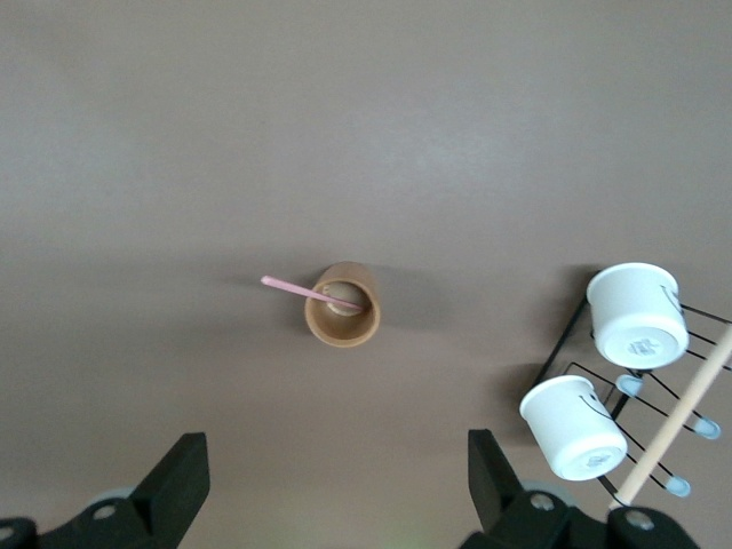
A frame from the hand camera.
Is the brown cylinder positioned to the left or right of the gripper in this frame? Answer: Left.
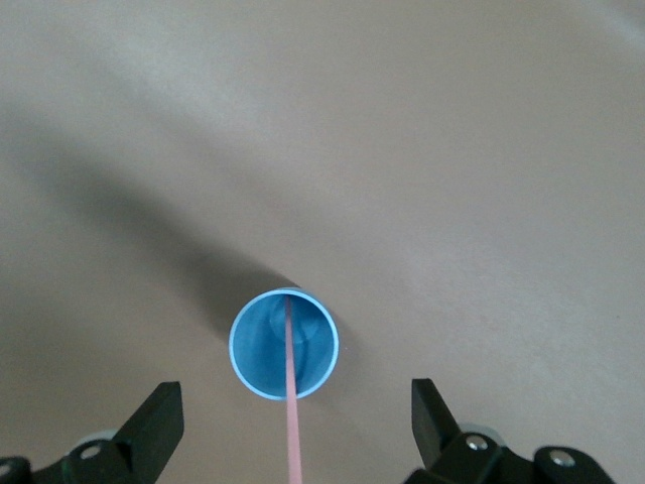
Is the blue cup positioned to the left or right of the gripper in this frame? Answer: Left.
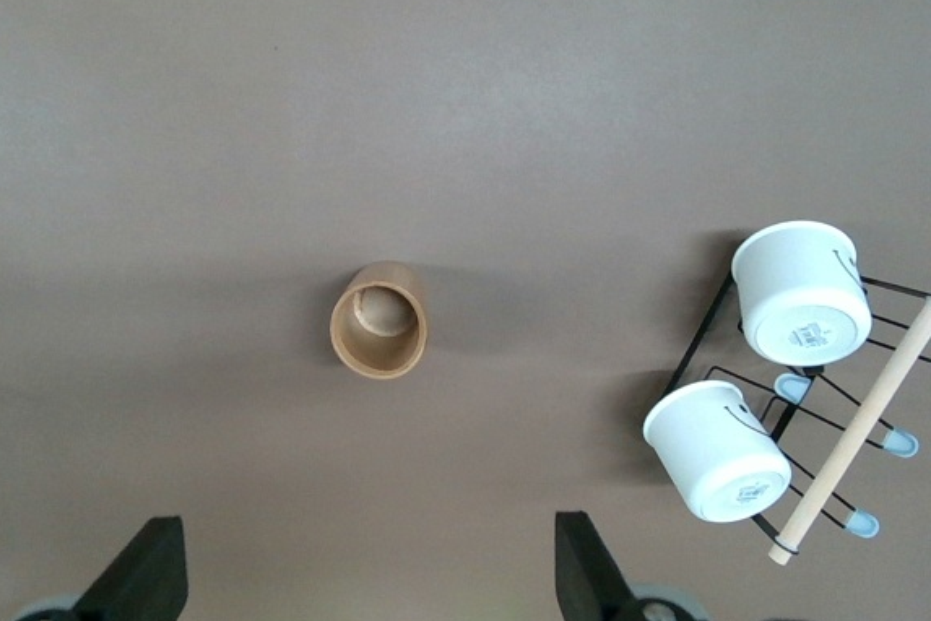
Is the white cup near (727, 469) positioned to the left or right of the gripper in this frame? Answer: Right.
